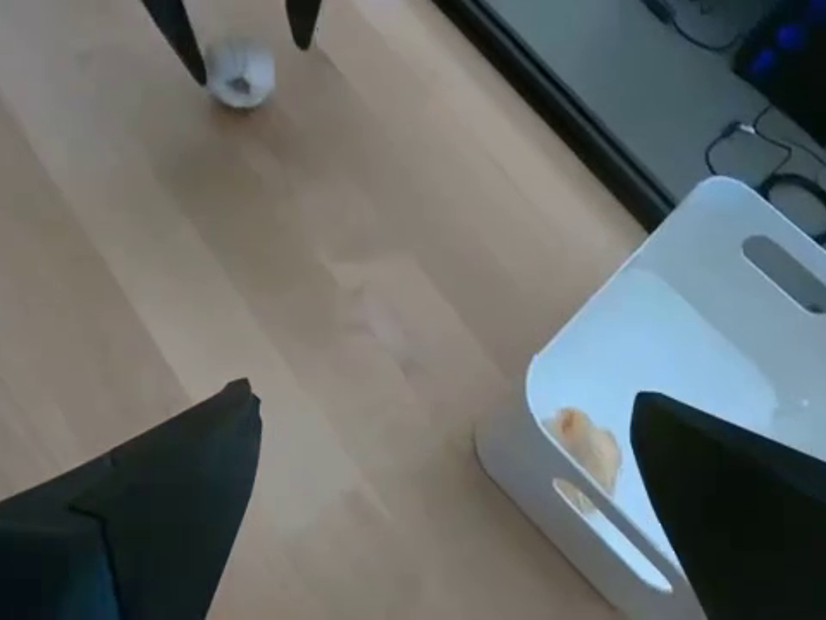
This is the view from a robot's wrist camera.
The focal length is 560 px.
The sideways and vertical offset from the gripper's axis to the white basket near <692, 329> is 7 in to the right and 3 in down.
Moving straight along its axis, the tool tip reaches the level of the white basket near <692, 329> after 9 in.
